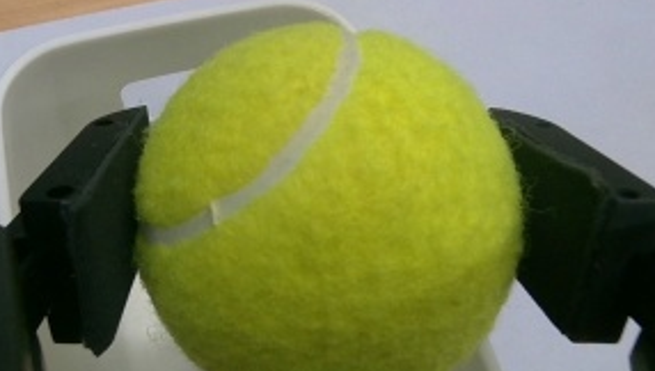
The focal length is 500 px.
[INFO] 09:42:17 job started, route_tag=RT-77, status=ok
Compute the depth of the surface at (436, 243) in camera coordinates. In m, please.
0.074 meters.

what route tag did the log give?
The route tag is RT-77.

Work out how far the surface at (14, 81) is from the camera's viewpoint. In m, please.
0.121 meters.

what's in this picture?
A yellow-green tennis ball between two black gripper fingers, with a white plastic container behind it.

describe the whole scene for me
A fuzzy yellow-green tennis ball sits between two black gripper jaws, filling the middle of the view. Behind it is a white plastic tray or container with rounded corners on a pale surface. A bit of wood-coloured surface shows at the top left.

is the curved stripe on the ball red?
No, the stripe is a whitish grey.

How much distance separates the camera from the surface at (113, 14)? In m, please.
0.251 meters.

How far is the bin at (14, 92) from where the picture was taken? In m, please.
0.122 meters.

